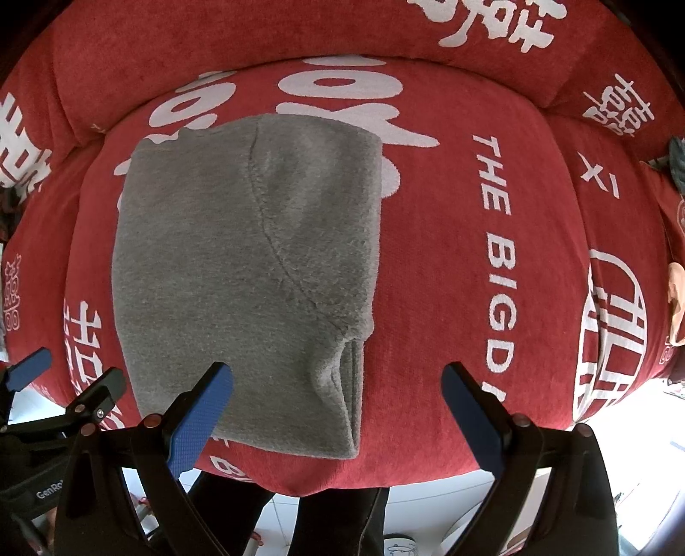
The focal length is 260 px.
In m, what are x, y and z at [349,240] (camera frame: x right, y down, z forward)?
(0.007, -0.034, 0.173)

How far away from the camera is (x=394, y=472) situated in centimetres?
22.8

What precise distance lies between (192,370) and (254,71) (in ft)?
1.236

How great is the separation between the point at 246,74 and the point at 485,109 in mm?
330

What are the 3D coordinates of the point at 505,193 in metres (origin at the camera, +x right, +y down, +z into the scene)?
(0.181, -0.106, 0.231)

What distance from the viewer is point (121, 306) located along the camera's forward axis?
17.0cm

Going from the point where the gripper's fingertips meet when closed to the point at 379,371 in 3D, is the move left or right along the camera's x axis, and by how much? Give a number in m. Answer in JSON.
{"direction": "right", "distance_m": 0.033}

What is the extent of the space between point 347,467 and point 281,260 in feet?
0.683

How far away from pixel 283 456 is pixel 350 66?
0.470 meters

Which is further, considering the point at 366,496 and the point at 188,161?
the point at 366,496

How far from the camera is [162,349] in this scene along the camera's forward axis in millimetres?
173

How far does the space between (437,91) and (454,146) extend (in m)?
0.099

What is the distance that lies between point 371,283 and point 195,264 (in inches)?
5.11

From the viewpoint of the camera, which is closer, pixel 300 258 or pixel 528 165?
pixel 300 258

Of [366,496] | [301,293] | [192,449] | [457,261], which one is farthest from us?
[366,496]

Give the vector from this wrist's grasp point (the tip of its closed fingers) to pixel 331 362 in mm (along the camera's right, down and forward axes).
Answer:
(-6, 11, 42)

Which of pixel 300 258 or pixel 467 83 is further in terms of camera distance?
pixel 467 83

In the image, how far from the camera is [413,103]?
0.797 feet

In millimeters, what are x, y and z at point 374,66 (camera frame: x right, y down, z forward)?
(47, -298, 253)

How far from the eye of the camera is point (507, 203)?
229mm

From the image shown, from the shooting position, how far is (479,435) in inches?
2.88

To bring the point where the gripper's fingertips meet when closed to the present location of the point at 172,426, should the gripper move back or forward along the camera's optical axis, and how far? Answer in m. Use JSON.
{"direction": "back", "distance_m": 0.067}

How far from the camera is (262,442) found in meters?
0.175

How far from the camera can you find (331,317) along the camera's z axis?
0.552 ft

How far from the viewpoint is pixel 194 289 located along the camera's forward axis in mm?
174

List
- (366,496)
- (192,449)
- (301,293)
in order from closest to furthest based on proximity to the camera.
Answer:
1. (192,449)
2. (301,293)
3. (366,496)

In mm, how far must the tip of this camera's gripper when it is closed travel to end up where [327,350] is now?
43
